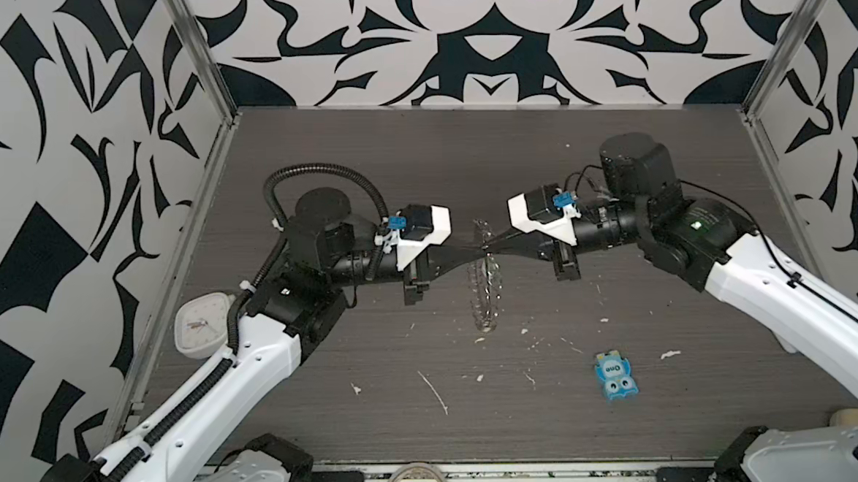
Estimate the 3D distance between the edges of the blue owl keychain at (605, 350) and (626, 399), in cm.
7.5
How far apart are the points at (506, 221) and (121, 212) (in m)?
0.70
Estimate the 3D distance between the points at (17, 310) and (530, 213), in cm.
64.1
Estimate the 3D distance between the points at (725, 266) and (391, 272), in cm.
34.6
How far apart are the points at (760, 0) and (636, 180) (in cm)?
72.8
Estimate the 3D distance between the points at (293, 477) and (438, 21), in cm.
80.8
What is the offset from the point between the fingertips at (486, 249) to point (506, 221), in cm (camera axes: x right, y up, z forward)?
1.8, 4.3, -9.4
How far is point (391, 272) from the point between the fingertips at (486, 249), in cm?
11.5
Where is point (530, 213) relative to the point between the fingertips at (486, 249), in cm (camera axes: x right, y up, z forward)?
4.0, 5.2, -10.6
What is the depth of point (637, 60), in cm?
119.3
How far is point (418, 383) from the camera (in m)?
0.86
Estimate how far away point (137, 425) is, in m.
0.44
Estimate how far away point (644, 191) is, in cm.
56.9
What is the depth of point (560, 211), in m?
0.56
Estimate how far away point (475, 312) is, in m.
0.93
